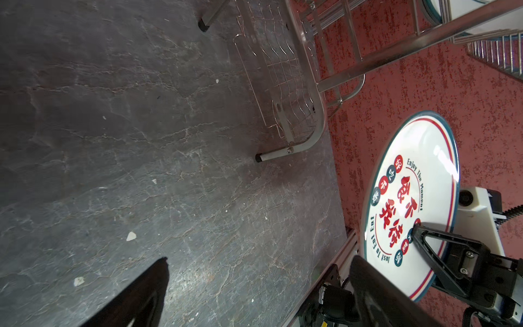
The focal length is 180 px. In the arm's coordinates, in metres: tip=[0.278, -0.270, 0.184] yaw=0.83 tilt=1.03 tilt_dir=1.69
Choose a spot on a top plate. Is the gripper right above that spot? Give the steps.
Top plate: pixel (413, 191)
Going straight down, the gripper lands at: (149, 236)
Error right in the picture ≈ 0.209 m
Error up in the picture ≈ 0.045 m
Picture right, in the arm's axes = (cos(yaw), sin(yaw)) = (cos(0.83), sin(0.83)) = (0.675, 0.738)
Picture up, in the arm's axes = (-sin(yaw), cos(yaw)) = (-0.738, 0.675)
Move = error right × picture right + error up × picture up = 0.209 × (0.675, 0.738) + 0.045 × (-0.738, 0.675) = (0.108, 0.185) m
Target = tip + move = (0.278, -0.270) + (0.108, 0.185) = (0.386, -0.085) m
Distance to move = √(0.108² + 0.185²) = 0.214 m
Lined up (within 0.02 m)? 0.214 ≥ 0.02, so no
